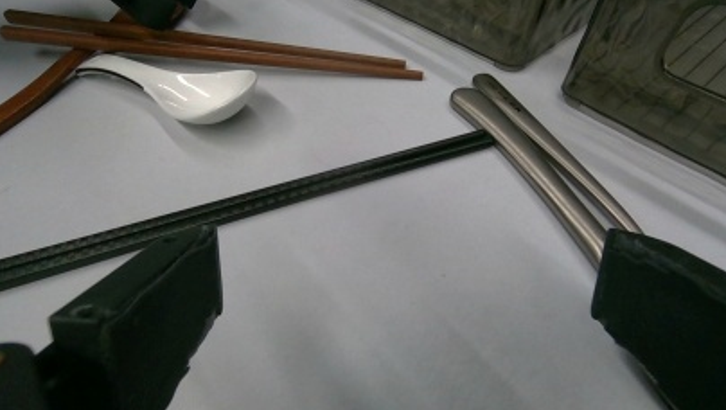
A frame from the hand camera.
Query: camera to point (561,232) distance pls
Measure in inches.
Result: 6.0 in
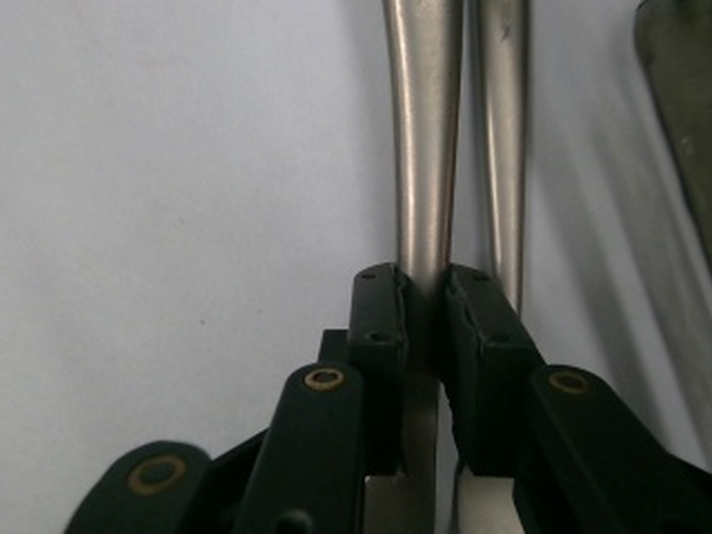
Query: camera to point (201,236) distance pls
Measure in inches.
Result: 4.7 in
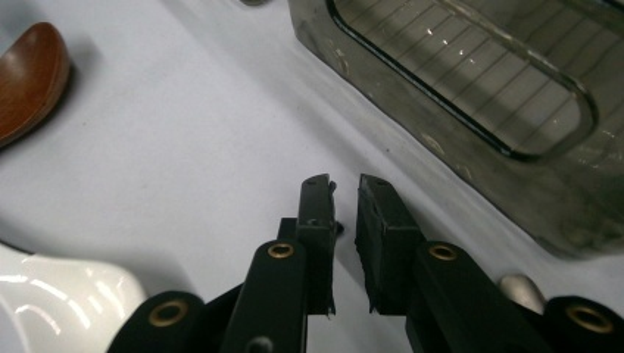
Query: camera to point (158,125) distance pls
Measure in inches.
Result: 5.8 in
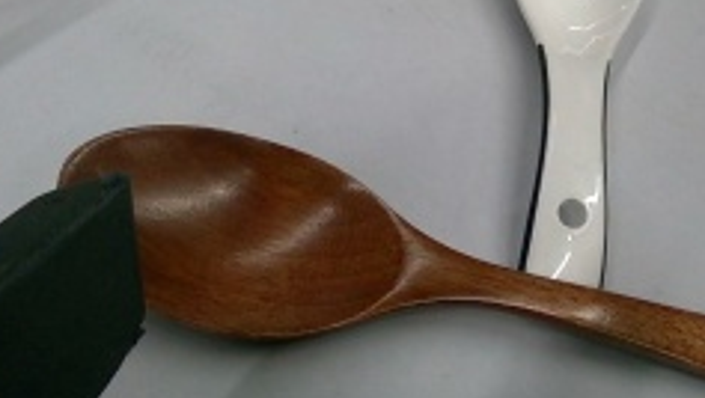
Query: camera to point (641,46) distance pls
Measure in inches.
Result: 7.0 in
